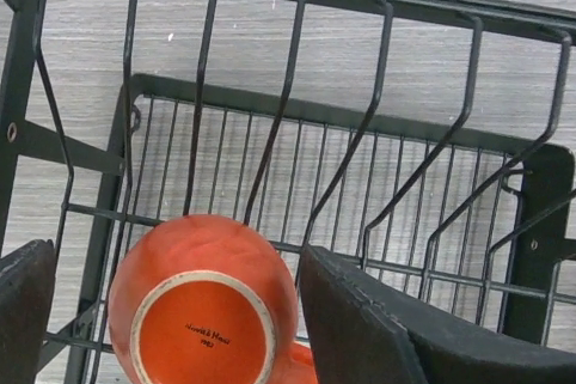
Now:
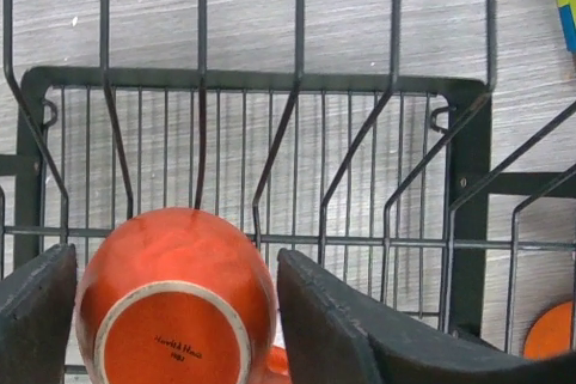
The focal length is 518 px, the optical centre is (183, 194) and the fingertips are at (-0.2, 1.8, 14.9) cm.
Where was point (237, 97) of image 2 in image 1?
[315, 131]
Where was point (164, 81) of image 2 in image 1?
[249, 105]
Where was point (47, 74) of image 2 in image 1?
[141, 82]
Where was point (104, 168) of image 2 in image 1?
[177, 179]
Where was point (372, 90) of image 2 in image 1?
[449, 142]
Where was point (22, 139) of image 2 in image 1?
[114, 138]
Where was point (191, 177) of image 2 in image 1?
[261, 201]
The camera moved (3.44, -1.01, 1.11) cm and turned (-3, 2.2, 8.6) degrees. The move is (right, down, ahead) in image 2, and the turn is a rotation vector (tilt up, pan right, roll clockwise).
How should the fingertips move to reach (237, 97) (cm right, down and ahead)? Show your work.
In image 1: (315, 131)
Lens distortion: small
With the camera's turn undone = (315, 131) rotated by (3, -2.2, -8.6) degrees = (282, 86)
Parallax in x = 282 - 237 = 45 px
Pixels from centre = 282 - 183 = 99 px
Depth = (focal length × move right - pixels from centre × move ahead) / parallax = (518 × 3.44 - 99 × 1.11) / 45 = (1781.92 - 109.89) / 45 = 1672.03 / 45 = 37.2 cm
Right of the camera = (x - centre x) × depth / focal length = (237 - 183) × 37.2 / 518 = 3.9 cm
Down from the camera = (y - centre y) × depth / focal length = (97 - 194) × 37.2 / 518 = -7.0 cm
From the fingertips = (right, down, depth) - fingertips = (3.9, -7.0, 37.2) - (-0.2, 1.8, 14.9) = (4.1, -8.8, 22.3) cm
Between the fingers? no
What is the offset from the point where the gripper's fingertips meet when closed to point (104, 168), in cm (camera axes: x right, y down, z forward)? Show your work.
In image 1: (177, 179)
Lens distortion: small
With the camera's turn undone = (177, 179) rotated by (3, -2.2, -8.6) degrees = (153, 154)
Parallax in x = 153 - 104 = 49 px
Pixels from centre = 153 - 183 = -30 px
Depth = (focal length × move right - pixels from centre × move ahead) / parallax = (518 × 3.44 - (-30) × 1.11) / 49 = (1781.92 - (-33.3)) / 49 = 1815.22 / 49 = 37.0 cm
Right of the camera = (x - centre x) × depth / focal length = (104 - 183) × 37.0 / 518 = -5.6 cm
Down from the camera = (y - centre y) × depth / focal length = (168 - 194) × 37.0 / 518 = -1.9 cm
From the fingertips = (right, down, depth) - fingertips = (-5.6, -1.9, 37.0) - (-0.2, 1.8, 14.9) = (-5.4, -3.7, 22.1) cm
Between the fingers? no
